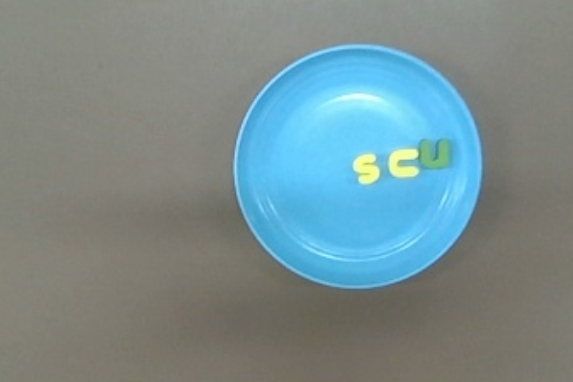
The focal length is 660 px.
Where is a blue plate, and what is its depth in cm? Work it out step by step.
Position in the image: (356, 153)
Edge pixels: (235, 167), (482, 167)
Size in the image = 482 - 235 = 247 px
Actual size: about 19.8 cm
Distance = focal length * actual size / size in the image = 660 * 19.8 / 247 = 52.9 cm
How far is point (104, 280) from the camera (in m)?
0.587
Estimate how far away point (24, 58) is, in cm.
54.3
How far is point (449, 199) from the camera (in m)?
0.543
